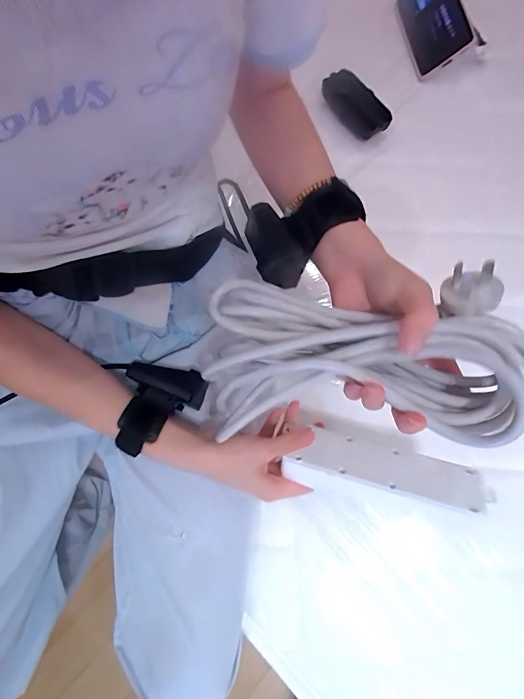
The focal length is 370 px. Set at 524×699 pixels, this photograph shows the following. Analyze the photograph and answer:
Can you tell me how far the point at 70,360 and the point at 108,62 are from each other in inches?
8.87

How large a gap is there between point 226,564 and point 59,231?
1.064 feet

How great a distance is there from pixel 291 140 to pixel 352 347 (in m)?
0.19

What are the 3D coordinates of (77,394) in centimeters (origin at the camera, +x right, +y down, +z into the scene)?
(-15.7, 3.9, 31.3)

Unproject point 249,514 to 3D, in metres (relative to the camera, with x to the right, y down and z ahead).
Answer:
(-0.013, 0.174, 0.381)

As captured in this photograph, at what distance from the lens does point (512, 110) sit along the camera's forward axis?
60.6 centimetres

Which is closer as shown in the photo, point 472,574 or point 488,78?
point 472,574

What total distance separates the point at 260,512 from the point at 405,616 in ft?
0.62

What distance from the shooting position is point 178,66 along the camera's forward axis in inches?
8.10

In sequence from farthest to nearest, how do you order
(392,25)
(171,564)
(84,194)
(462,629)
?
(392,25), (462,629), (171,564), (84,194)

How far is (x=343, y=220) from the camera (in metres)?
0.30

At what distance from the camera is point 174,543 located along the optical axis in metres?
0.35

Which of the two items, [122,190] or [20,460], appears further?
[20,460]

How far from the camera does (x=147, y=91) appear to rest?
0.21 metres

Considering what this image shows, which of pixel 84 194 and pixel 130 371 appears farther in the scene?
pixel 130 371

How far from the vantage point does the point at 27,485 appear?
1.229 ft

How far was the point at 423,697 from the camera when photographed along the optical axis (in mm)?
365

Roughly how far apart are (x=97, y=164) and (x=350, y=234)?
18.0 centimetres

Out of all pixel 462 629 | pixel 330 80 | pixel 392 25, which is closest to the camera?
pixel 462 629

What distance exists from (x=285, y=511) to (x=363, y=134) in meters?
0.52

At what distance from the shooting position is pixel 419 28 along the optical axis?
2.065 ft

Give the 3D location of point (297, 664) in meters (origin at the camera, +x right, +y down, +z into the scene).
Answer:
(0.037, 0.338, 0.378)

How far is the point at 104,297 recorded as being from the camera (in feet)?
1.05
